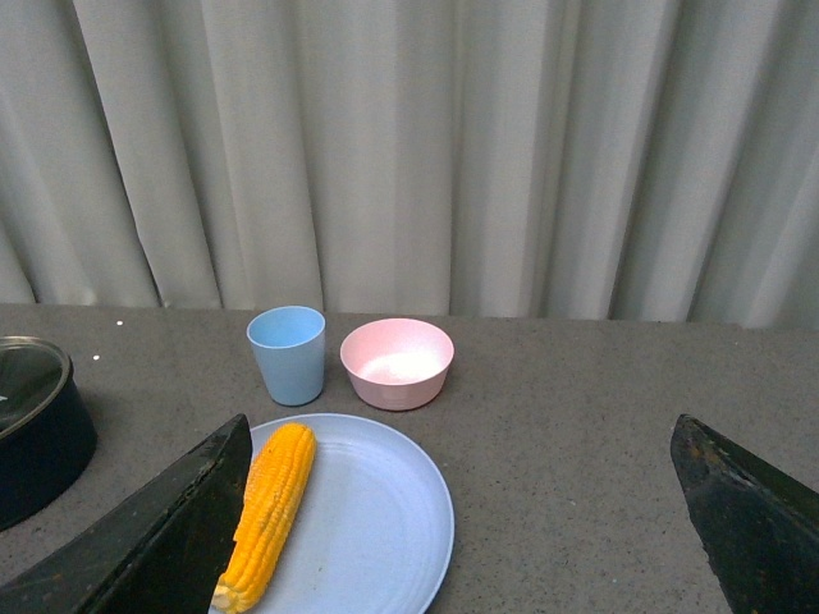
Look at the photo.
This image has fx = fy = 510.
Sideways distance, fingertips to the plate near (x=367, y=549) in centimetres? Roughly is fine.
Roughly 4 centimeters left.
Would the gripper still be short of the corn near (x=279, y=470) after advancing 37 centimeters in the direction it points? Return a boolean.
false
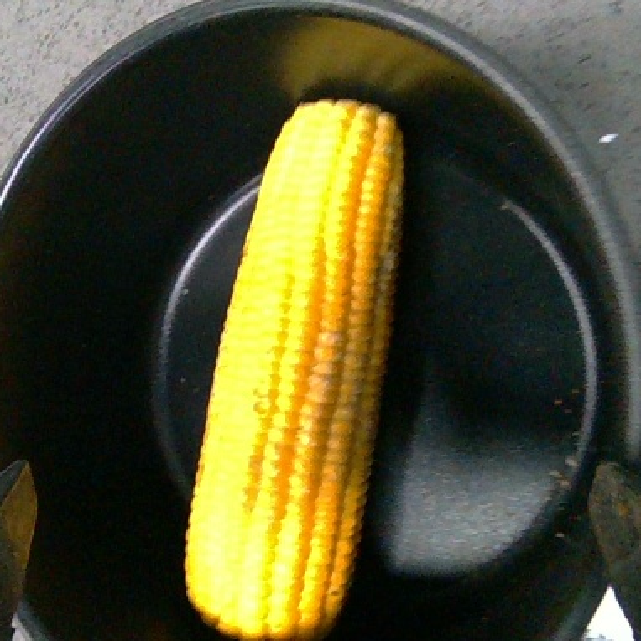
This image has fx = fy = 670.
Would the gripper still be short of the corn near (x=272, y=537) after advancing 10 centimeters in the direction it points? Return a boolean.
false
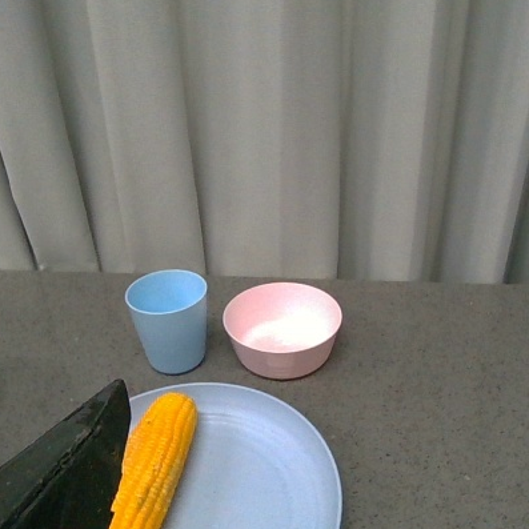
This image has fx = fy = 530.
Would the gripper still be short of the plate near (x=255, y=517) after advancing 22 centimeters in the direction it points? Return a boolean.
false
